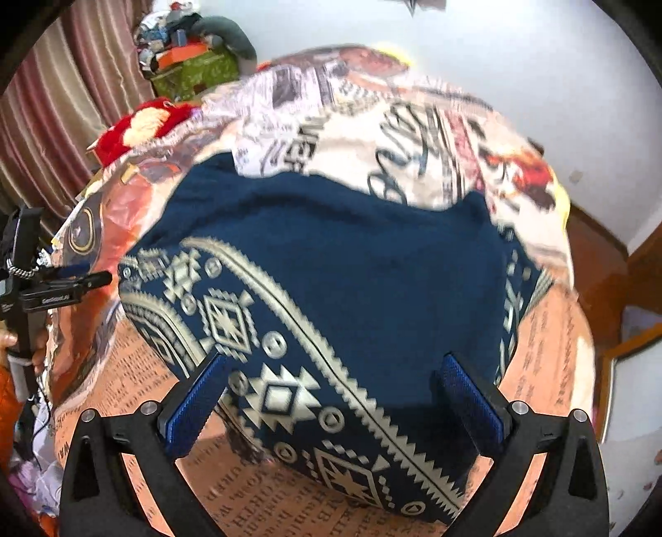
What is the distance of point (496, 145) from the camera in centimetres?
33.4

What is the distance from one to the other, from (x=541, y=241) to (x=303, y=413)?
0.321 meters

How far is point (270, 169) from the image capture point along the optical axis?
33.6 cm

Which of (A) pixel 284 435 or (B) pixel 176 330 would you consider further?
(B) pixel 176 330

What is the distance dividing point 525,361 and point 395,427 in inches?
5.59

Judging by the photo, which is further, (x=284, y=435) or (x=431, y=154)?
(x=431, y=154)

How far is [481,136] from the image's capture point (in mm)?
342

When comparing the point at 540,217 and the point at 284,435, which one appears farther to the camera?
the point at 540,217

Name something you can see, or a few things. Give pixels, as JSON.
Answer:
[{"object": "green box", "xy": [194, 74]}, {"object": "bed", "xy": [550, 330]}, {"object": "navy garment", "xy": [331, 269]}]

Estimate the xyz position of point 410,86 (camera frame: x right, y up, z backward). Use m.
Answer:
(0.184, 0.461, -0.458)

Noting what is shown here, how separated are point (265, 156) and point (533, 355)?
415 mm

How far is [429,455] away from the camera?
0.089m

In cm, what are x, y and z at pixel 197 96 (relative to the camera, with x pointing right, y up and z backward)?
(-58.8, 79.4, -77.3)

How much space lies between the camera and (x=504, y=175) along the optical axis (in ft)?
0.991

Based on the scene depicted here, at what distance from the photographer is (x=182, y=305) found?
0.143m

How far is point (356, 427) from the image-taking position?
3.96 inches

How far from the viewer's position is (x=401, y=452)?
92 millimetres
